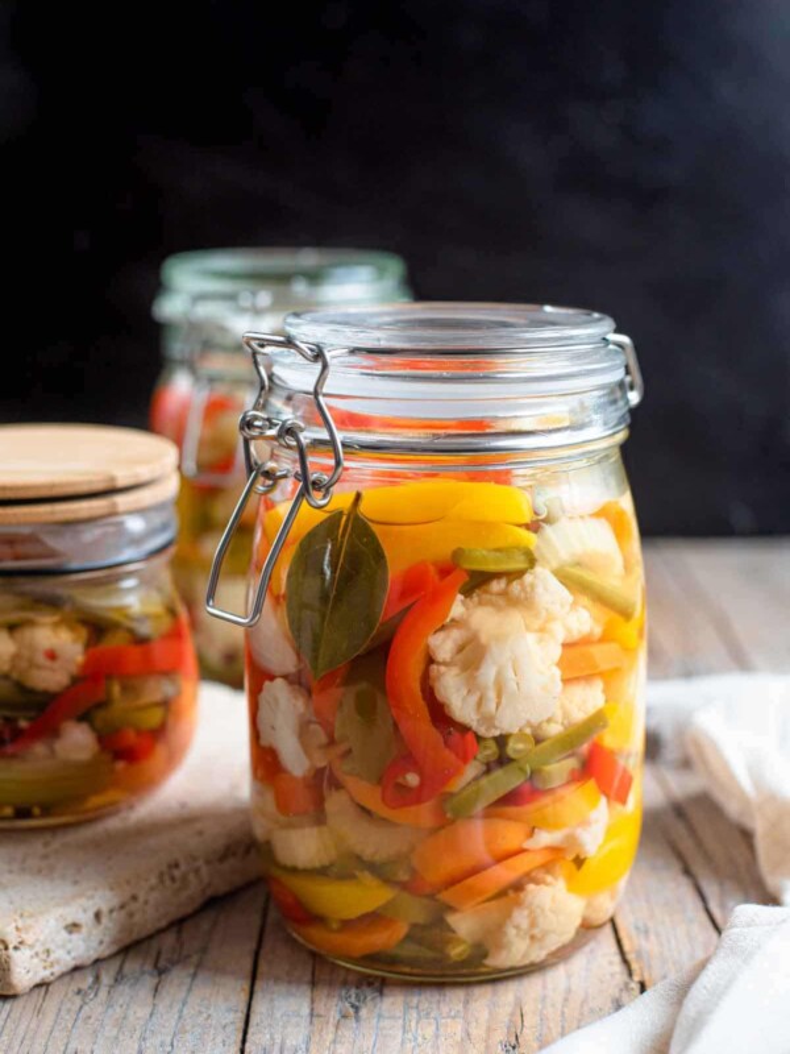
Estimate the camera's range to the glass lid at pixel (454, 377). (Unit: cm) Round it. Around 52 centimeters.
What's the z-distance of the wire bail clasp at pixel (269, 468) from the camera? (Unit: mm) Around 546 millimeters.
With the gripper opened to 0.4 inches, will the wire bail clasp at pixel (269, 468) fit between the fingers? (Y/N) N.
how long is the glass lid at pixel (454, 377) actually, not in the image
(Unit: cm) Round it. Around 9 centimeters.
